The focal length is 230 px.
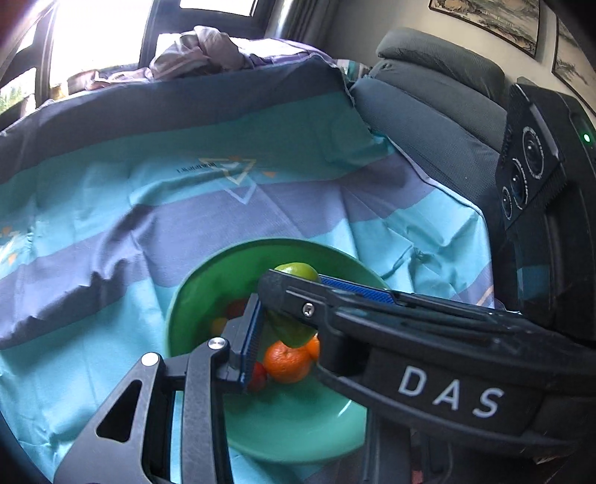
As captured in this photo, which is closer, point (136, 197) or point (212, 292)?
point (212, 292)

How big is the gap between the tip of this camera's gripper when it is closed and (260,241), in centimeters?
10.8

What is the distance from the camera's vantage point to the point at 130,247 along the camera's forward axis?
0.234m

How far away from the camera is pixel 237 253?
0.215 metres

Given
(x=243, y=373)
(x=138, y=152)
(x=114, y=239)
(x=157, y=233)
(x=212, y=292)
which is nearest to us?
(x=243, y=373)

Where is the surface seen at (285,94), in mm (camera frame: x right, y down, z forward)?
(-34, -386, 498)

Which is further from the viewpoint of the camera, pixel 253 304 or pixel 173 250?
pixel 173 250

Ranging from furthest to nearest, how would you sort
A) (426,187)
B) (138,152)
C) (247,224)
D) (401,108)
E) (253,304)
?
(401,108), (426,187), (138,152), (247,224), (253,304)

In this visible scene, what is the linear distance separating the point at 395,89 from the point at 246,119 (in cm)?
56.5

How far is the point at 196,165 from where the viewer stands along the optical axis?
1.448 feet

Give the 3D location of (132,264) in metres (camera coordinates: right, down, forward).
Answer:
(-0.189, 0.024, 0.209)

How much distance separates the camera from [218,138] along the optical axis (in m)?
0.497

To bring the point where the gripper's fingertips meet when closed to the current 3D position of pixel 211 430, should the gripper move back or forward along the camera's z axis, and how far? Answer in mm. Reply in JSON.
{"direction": "back", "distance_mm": 90}

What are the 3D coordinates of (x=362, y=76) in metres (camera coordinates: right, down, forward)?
(0.275, -0.725, 0.768)

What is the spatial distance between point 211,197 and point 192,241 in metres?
0.111

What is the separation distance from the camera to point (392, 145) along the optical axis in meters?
0.586

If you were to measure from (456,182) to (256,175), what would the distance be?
1.725ft

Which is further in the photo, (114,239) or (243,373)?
(114,239)

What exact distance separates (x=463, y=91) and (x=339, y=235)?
0.782 metres

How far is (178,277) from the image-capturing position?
251 mm

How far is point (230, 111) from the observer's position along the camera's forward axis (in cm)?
48.5

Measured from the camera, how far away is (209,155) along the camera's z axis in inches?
18.81

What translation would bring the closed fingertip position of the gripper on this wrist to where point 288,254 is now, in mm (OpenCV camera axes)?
(-10, -23, 112)

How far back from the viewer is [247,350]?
0.076 metres

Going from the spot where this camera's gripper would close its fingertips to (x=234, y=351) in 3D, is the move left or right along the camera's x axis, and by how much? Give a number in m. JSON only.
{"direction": "left", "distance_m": 0.023}

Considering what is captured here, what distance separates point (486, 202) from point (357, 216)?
1.255 feet

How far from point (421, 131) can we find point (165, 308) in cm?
74.6
